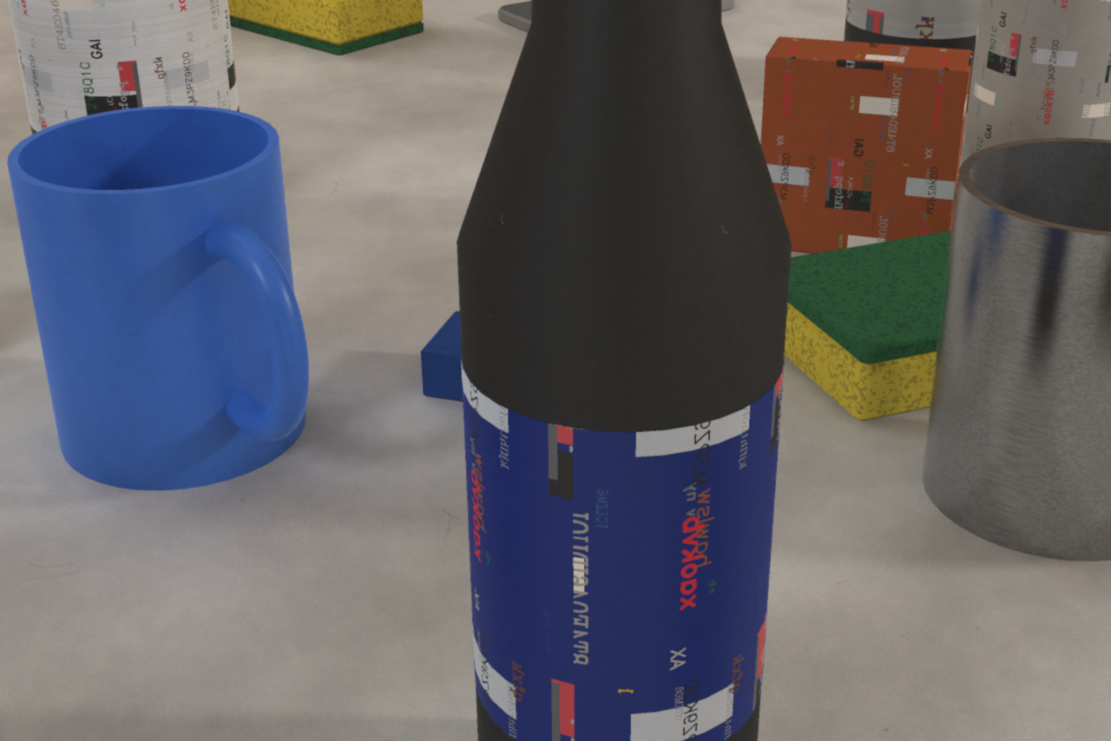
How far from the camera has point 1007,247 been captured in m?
0.39

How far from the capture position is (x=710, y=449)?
0.26 metres

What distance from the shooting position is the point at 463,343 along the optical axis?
27.4cm

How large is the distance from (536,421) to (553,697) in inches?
2.35

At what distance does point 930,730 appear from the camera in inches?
14.15

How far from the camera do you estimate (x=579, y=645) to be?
10.97 inches

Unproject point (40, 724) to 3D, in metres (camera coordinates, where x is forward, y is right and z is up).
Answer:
(0.364, -0.124, -0.085)

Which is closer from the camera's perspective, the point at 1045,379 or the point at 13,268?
the point at 1045,379

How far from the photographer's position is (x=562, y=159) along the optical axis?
245mm

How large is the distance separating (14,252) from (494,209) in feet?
1.39

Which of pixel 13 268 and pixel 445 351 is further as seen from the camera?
pixel 13 268

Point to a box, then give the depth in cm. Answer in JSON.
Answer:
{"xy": [863, 139], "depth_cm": 58.4}

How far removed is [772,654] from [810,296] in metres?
0.16

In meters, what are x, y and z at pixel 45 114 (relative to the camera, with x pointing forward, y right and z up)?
(0.621, -0.209, 0.105)

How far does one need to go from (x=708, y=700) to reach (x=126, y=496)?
0.23 meters

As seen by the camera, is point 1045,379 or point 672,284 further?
point 1045,379

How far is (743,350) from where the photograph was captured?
25.7 centimetres

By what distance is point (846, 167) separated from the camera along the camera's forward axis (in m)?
0.59
